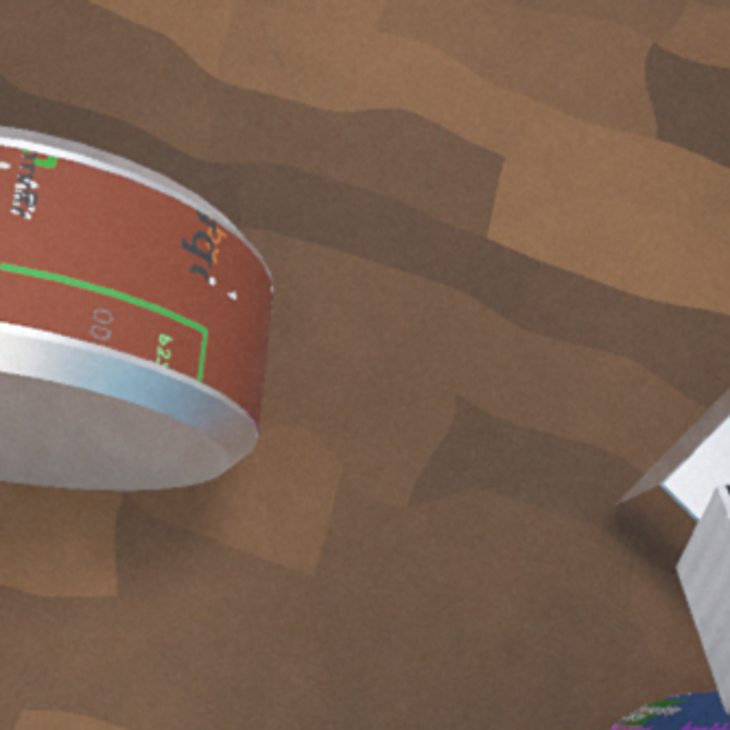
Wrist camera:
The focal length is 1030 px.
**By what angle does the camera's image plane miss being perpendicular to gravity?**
21°

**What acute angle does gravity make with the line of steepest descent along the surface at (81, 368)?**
40°

